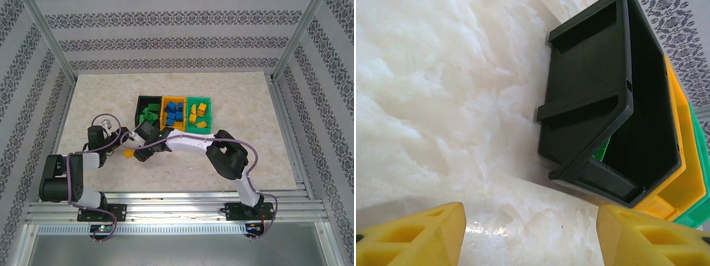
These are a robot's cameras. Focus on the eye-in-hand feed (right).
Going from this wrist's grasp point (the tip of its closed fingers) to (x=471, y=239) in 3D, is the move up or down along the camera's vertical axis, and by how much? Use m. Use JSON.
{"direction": "down", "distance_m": 0.026}

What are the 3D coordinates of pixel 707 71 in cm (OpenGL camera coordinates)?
(50.8, 18.1, -61.4)

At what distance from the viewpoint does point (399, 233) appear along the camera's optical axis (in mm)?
71

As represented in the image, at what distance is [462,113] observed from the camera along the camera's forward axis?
13.7 cm

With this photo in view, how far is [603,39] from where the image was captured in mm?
172

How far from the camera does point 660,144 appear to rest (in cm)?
21.0

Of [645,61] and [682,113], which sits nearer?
[645,61]

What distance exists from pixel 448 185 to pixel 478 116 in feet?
0.159

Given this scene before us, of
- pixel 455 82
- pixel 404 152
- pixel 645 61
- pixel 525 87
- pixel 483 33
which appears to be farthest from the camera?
pixel 645 61

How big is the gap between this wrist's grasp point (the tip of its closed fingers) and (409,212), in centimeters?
6.0

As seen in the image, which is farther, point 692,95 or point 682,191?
point 692,95

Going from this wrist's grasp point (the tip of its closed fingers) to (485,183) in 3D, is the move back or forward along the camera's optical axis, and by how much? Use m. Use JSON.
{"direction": "forward", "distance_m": 0.045}

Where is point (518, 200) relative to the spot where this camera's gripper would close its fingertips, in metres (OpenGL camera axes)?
(-0.009, -0.013, -0.062)

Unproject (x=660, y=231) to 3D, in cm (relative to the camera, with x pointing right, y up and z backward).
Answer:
(4.3, -3.2, -7.1)

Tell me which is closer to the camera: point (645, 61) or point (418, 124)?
point (418, 124)

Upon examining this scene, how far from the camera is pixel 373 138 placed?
0.330 feet

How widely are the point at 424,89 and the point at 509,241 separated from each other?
0.109 metres

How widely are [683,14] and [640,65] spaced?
336mm

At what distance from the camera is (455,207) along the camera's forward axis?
0.083 m

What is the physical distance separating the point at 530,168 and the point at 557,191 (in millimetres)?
38

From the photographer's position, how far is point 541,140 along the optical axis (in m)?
0.182

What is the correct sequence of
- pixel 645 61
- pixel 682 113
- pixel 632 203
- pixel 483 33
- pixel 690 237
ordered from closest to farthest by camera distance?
pixel 690 237
pixel 483 33
pixel 632 203
pixel 645 61
pixel 682 113

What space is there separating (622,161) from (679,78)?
0.586 m

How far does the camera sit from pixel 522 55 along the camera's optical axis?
0.191m

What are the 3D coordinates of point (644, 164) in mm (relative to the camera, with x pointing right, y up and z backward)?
(114, -29, -213)

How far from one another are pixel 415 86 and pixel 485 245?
10.1 cm

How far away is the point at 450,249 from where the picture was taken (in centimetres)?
7.9
